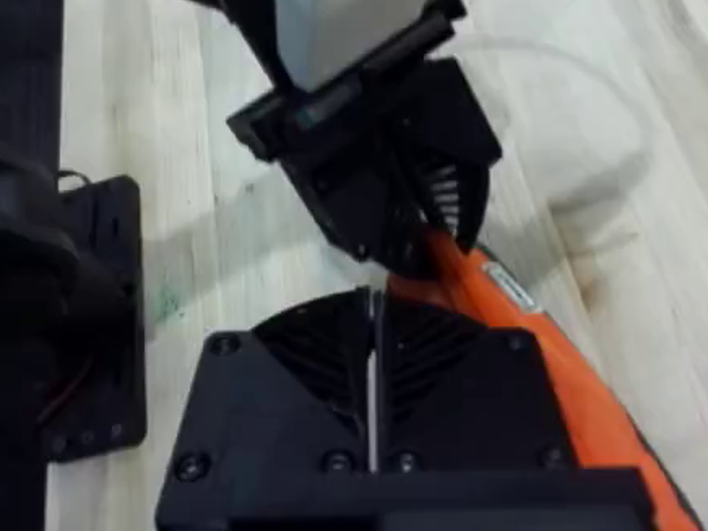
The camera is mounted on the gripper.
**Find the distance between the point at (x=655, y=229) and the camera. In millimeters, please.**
365 mm, roughly.

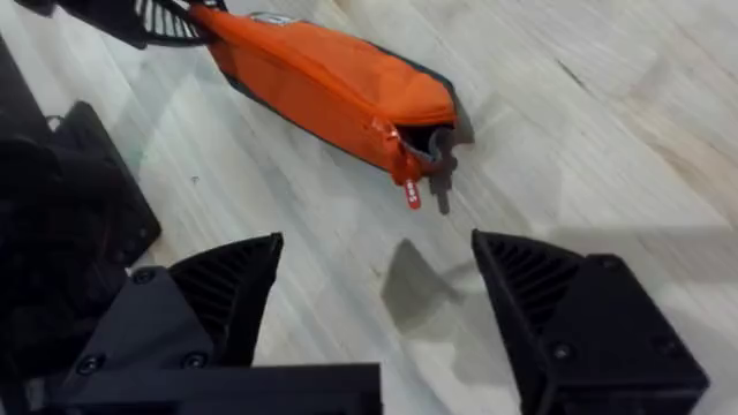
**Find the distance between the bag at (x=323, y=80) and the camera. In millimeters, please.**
276 mm, roughly.

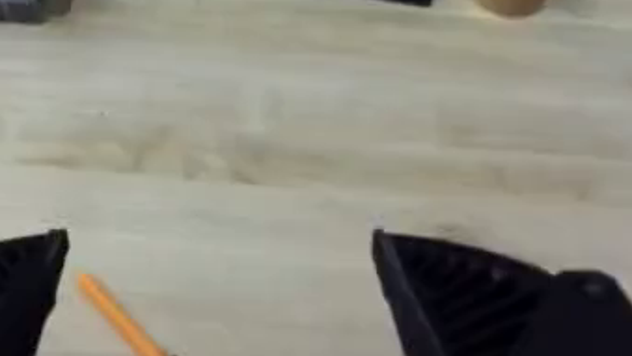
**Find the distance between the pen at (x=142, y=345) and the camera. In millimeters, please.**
395 mm, roughly.

